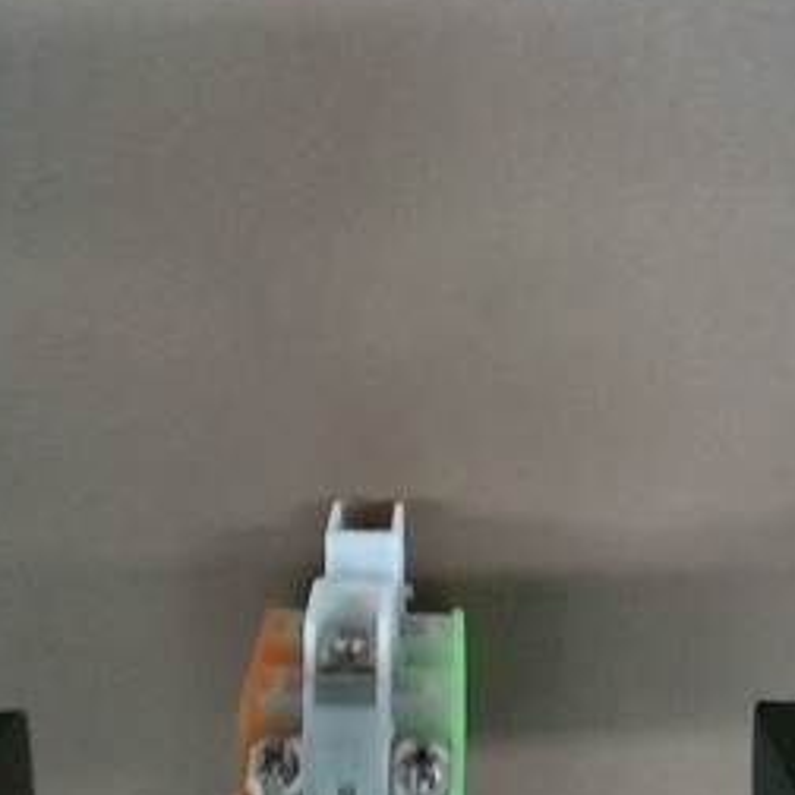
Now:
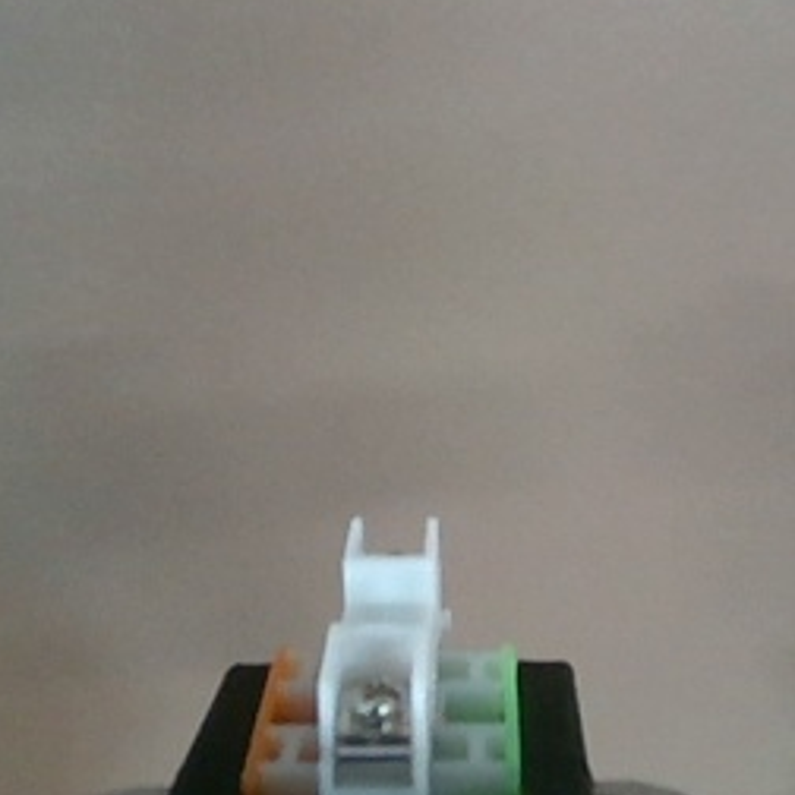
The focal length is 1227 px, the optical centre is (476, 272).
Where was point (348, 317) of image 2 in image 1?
[307, 324]
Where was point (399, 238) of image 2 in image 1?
[392, 200]
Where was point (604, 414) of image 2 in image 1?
[695, 495]
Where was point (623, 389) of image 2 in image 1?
[726, 457]
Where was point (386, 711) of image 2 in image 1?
moved
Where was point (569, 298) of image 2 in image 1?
[653, 309]
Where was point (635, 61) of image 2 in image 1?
out of view
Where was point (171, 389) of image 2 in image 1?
[27, 427]
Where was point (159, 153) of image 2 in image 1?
[17, 44]
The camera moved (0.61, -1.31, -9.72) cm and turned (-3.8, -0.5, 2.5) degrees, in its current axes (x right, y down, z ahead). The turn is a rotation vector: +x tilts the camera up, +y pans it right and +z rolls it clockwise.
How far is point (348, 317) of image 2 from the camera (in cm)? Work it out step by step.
In image 1: (307, 324)
Lens distortion: small
With the camera's turn undone = (307, 324) rotated by (3.8, 0.5, -2.5) degrees = (319, 250)
Parallax in y = 250 − 317 = -67 px
Pixels from centre = 250 − 272 = -22 px
Depth = (focal length × move down − pixels from centre × move ahead) / parallax = (1227 × (-1.31) − (-22) × (-9.72)) / (-67) = (-1607.37 − 213.84) / (-67) = -1821.21 / (-67) = 27.2 cm
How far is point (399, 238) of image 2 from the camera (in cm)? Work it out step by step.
In image 1: (392, 200)
Lens distortion: small
With the camera's turn undone = (392, 200) rotated by (3.8, 0.5, -2.5) degrees = (397, 122)
Parallax in y = 122 − 238 = -116 px
Pixels from centre = 122 − 272 = -150 px
Depth = (focal length × move down − pixels from centre × move ahead) / parallax = (1227 × (-1.31) − (-150) × (-9.72)) / (-116) = (-1607.37 − 1458) / (-116) = -3065.37 / (-116) = 26.4 cm
